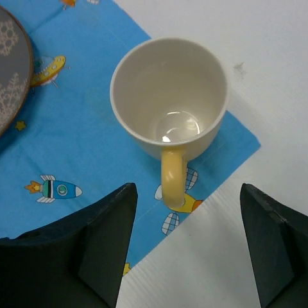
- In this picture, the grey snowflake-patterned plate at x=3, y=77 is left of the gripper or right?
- I'd say left.
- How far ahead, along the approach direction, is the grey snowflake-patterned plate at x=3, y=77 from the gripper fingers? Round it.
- 16 cm from the fingertips.
